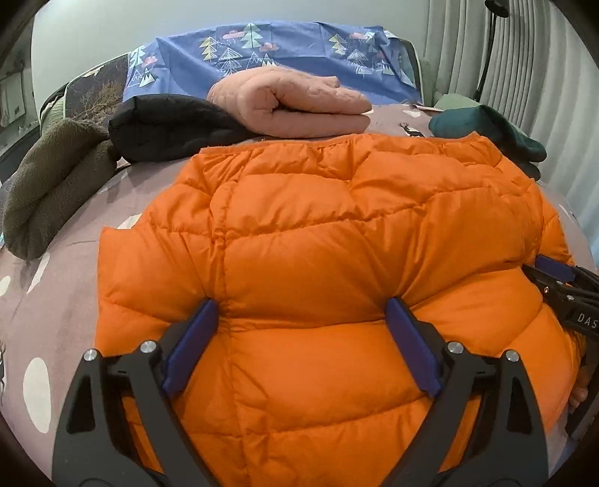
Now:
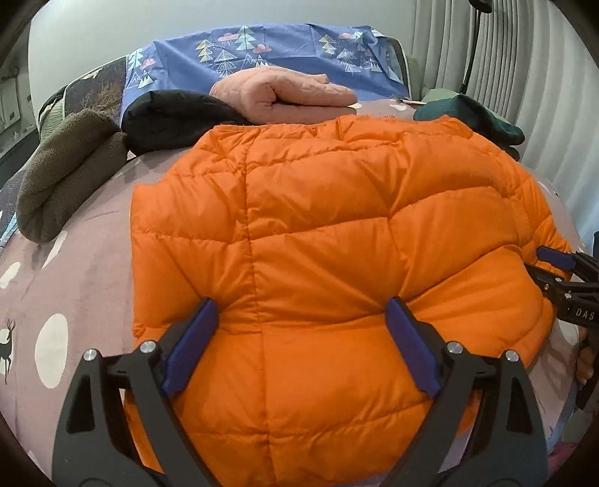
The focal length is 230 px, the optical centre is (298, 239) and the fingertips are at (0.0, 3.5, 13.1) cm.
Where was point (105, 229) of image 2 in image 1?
[81, 262]
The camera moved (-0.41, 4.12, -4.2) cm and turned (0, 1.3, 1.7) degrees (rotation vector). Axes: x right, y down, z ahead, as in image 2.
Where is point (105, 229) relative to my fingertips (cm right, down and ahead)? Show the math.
Same point in image 1: (81, 262)
Lens distortion: too large to triangulate
Depth by eye: about 19.0 cm
Right of the camera: about -21.8 cm
Down from the camera: about -1.2 cm
Offset = (right, down, depth) - fingertips = (-21.8, -1.2, 19.0) - (0.0, 3.5, 13.1) = (-21.8, -4.7, 5.9) cm
Is that point where the fingertips would close? no
